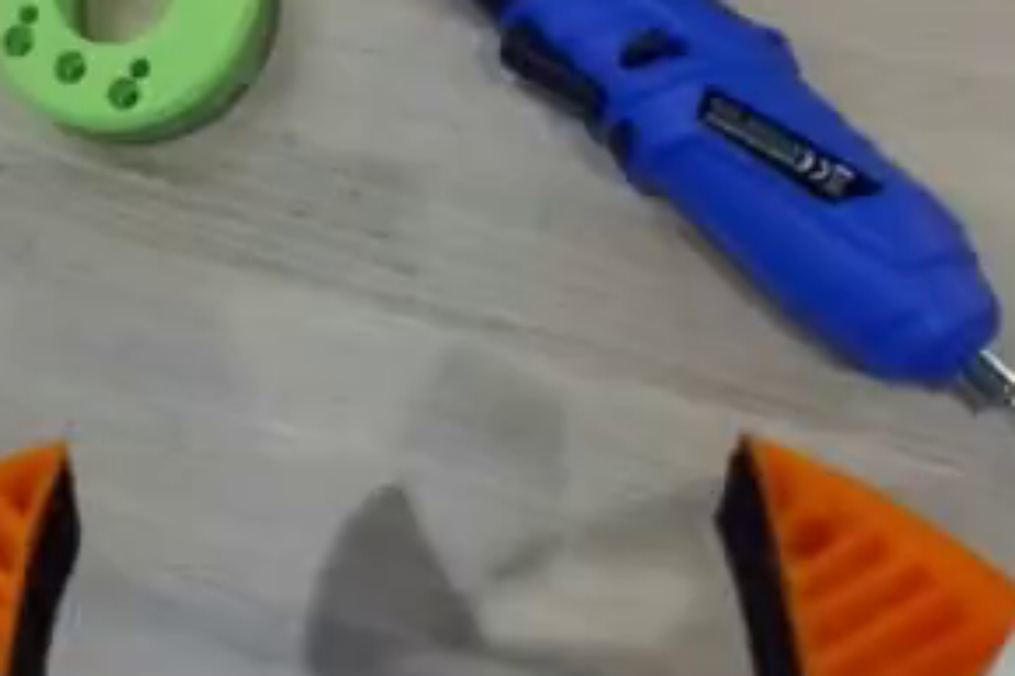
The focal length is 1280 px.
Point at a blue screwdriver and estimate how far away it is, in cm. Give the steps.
Pixel: (635, 50)
Opposite edges: (672, 203), (797, 66)
Span in pixels = sqrt((797 - 672)**2 + (203 - 66)**2) = 185 px
Real span ~ 4.9 cm
Depth = focal length * real span / span in pixels = 1280 * 4.9 / 185 = 33.9 cm
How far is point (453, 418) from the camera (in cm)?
37.9
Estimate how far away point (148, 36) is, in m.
0.381
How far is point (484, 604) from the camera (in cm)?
37.4
